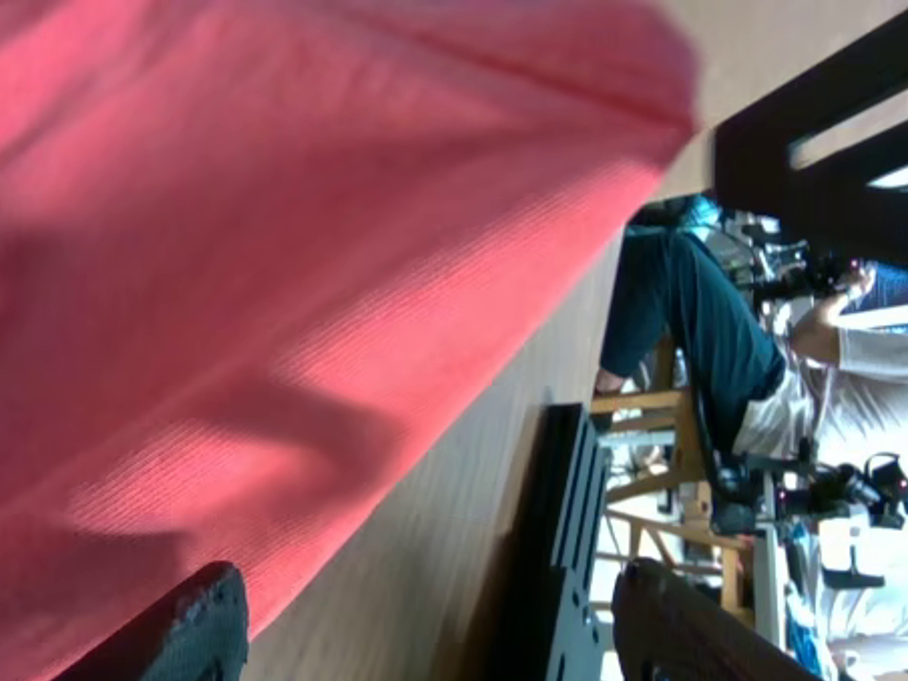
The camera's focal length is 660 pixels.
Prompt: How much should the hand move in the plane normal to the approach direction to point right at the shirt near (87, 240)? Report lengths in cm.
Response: Shift 6.3 centimeters left and 4.0 centimeters up.

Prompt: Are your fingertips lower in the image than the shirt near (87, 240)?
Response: Yes.

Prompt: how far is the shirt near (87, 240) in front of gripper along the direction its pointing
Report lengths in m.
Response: 0.046 meters more.

